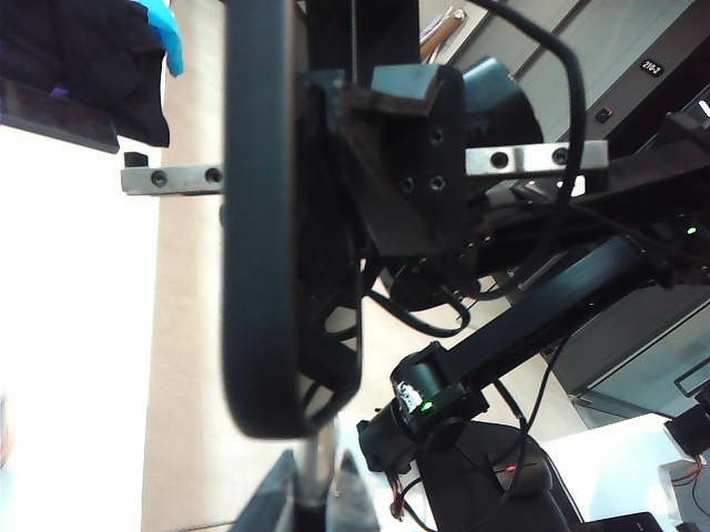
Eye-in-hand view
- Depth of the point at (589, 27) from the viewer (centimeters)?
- Around 369.3 cm.
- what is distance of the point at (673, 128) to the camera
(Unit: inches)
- I'd estimate 14.9 in.
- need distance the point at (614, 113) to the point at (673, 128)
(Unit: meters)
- roughly 3.578 m
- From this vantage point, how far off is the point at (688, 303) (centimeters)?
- Somewhere near 309.5 cm.
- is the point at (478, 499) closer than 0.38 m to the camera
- no
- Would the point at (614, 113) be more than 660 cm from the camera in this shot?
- no
